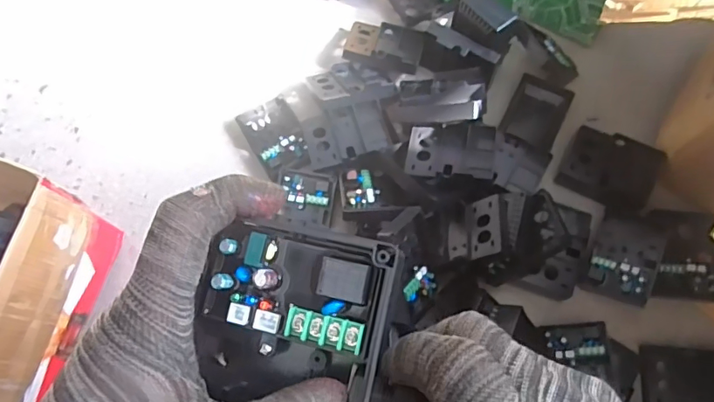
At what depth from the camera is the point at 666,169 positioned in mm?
717

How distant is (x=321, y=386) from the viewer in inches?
7.64

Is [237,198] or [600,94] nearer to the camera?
[237,198]

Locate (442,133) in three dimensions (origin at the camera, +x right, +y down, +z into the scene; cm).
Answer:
(12.3, -9.8, 73.2)

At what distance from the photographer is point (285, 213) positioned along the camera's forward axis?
2.466ft

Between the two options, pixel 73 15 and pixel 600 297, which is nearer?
pixel 600 297

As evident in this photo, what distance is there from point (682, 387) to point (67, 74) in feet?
3.406

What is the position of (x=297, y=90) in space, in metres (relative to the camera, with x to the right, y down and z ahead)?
(-0.099, -0.183, 0.837)

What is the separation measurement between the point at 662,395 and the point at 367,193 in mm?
468

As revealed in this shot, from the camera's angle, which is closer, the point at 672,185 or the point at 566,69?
the point at 672,185

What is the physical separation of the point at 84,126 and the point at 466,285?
2.158 feet

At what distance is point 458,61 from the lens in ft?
2.578

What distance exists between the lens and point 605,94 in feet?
2.756

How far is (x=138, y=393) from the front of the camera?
18.0cm

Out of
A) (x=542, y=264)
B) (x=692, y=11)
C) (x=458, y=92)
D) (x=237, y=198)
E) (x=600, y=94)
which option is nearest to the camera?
(x=237, y=198)

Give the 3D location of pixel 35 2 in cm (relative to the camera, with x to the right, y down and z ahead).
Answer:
(-57.6, -35.5, 90.3)

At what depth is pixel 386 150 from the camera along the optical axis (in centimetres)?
74.2

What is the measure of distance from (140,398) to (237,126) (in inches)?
26.06

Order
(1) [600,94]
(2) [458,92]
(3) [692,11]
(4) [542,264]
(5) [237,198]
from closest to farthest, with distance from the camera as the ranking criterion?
1. (5) [237,198]
2. (3) [692,11]
3. (4) [542,264]
4. (2) [458,92]
5. (1) [600,94]

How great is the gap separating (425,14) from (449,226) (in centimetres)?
39.1

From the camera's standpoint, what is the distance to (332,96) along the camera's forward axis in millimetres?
751

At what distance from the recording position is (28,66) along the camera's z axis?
860 millimetres

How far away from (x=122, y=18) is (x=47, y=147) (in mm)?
254
